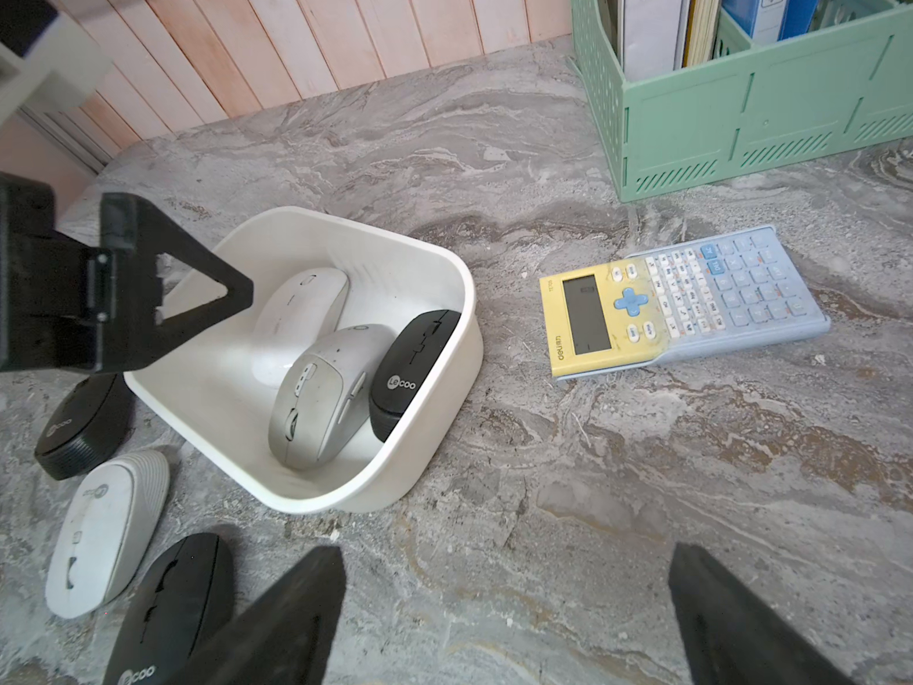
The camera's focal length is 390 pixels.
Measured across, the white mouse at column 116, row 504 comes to 5.6 cm.
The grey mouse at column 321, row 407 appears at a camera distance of 25.3 cm.
